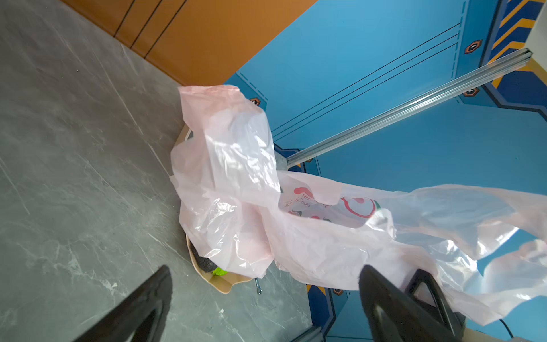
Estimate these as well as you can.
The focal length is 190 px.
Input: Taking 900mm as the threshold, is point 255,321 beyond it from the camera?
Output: no
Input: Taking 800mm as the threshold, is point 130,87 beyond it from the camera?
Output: no
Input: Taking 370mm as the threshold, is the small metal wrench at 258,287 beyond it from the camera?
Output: yes
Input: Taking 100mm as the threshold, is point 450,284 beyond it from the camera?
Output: yes
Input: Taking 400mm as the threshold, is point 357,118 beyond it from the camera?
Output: yes
